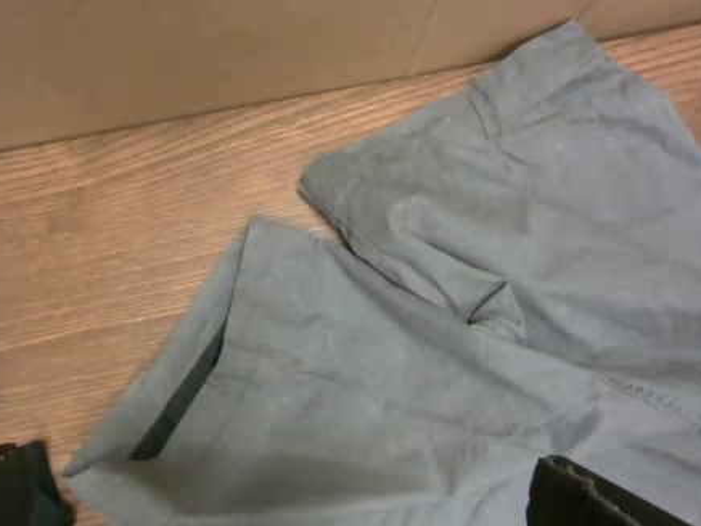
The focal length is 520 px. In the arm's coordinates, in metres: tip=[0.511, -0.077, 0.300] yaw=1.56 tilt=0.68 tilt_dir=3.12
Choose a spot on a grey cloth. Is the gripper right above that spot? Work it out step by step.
Grey cloth: pixel (552, 312)
Going straight down, the gripper lands at: (281, 425)
Gap right in the image: about 0.202 m
Gap up in the image: about 0.083 m
Image right, in the arm's axes = (cos(yaw), sin(yaw)) = (cos(1.56), sin(1.56)) = (0.011, 1.000)
Image up, in the arm's axes = (-sin(yaw), cos(yaw)) = (-1.000, 0.011)
Move = gap right * image right + gap up * image up = 0.202 * (0.011, 1.000) + 0.083 * (-1.000, 0.011) = (-0.081, 0.203) m
Goal = tip + move = (0.511, -0.077) + (-0.081, 0.203) = (0.430, 0.126) m
Length of the move = sqrt((-0.081)^2 + 0.203^2) = 0.219 m
Lined up (within 0.02 m)? 0.219 >= 0.02, so no
